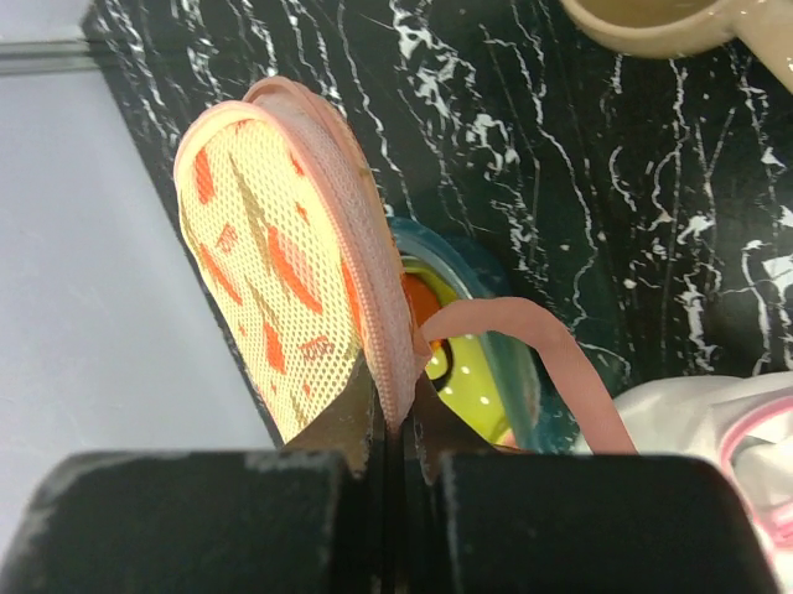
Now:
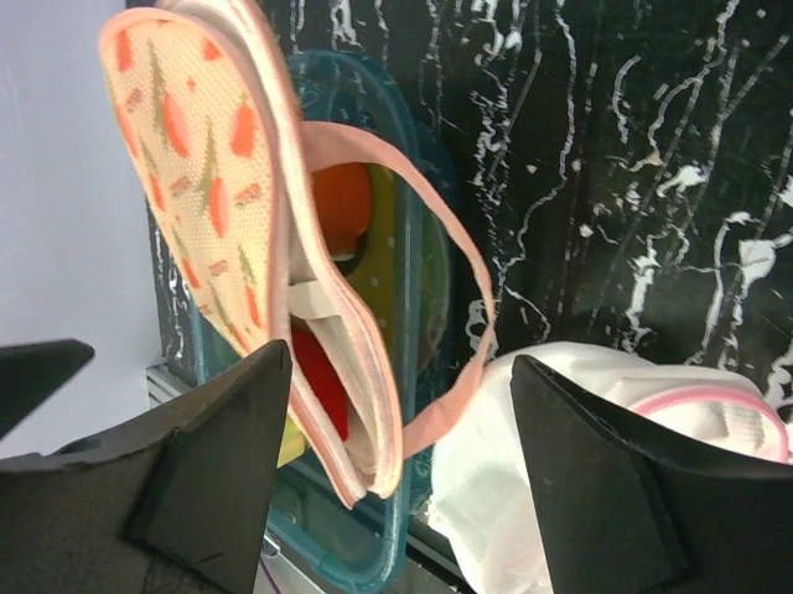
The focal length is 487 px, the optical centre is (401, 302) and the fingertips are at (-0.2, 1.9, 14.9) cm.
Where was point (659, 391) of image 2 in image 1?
[745, 413]
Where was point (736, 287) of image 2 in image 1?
[774, 297]
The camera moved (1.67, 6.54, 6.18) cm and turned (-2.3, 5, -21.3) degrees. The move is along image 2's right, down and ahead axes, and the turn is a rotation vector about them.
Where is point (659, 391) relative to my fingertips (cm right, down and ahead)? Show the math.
Same point in image 1: (745, 413)
Lens distortion: small
Corrected for the turn = (745, 413) rotated by (2.3, -5, 21.3) degrees = (627, 490)
Disparity in y = 490 - 391 = 99 px
Pixels from centre = 490 - 302 = 188 px
Depth = (focal length × move down - pixels from centre × move ahead) / disparity = (487 × 6.54 - 188 × 6.18) / 99 = (3184.98 - 1161.84) / 99 = 2023.14 / 99 = 20.4 cm
Right of the camera = (x - centre x) × depth / focal length = (659 - 401) × 20.4 / 487 = 10.8 cm
Down from the camera = (y - centre y) × depth / focal length = (391 - 302) × 20.4 / 487 = 3.7 cm
Offset = (right, down, depth) - fingertips = (10.8, 3.7, 20.4) - (-0.2, 1.9, 14.9) = (11.0, 1.8, 5.5) cm
Would the fingertips close on that exact spot? no
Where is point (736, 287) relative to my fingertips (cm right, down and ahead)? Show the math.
Same point in image 1: (774, 297)
Lens distortion: small
Corrected for the turn = (774, 297) rotated by (2.3, -5, 21.3) degrees = (692, 399)
Disparity in y = 399 - 287 = 112 px
Pixels from centre = 399 - 302 = 97 px
Depth = (focal length × move down - pixels from centre × move ahead) / disparity = (487 × 6.54 - 97 × 6.18) / 112 = (3184.98 - 599.46) / 112 = 2585.52 / 112 = 23.1 cm
Right of the camera ≈ 16.2 cm
Down from the camera ≈ -0.7 cm
Offset = (right, down, depth) - fingertips = (16.2, -0.7, 23.1) - (-0.2, 1.9, 14.9) = (16.4, -2.6, 8.2) cm
Would the fingertips close on that exact spot? no
